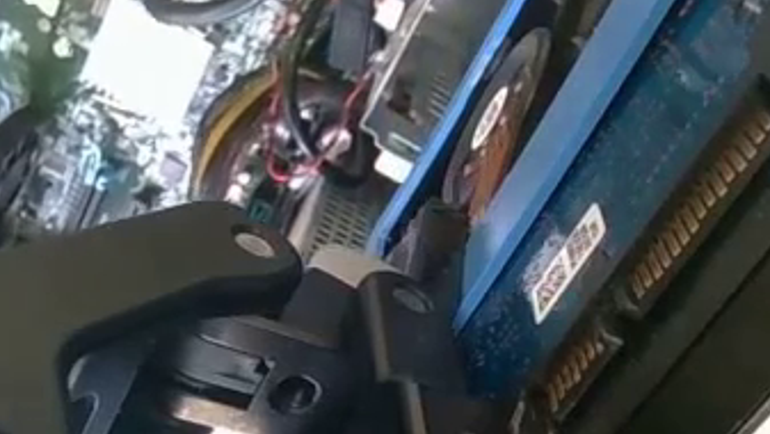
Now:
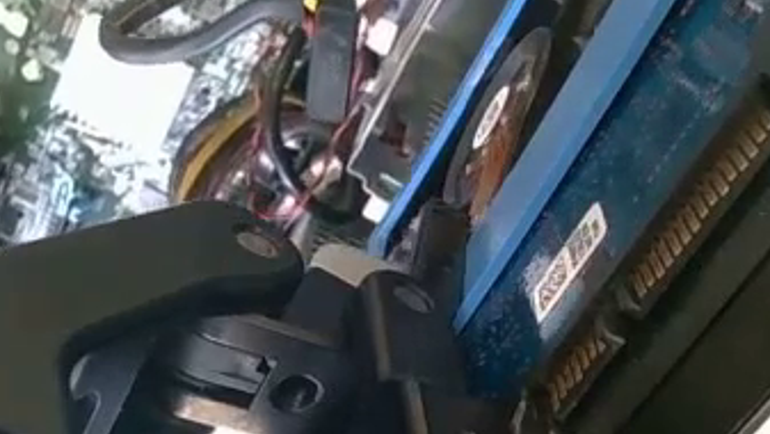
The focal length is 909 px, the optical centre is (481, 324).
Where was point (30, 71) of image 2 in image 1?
[61, 49]
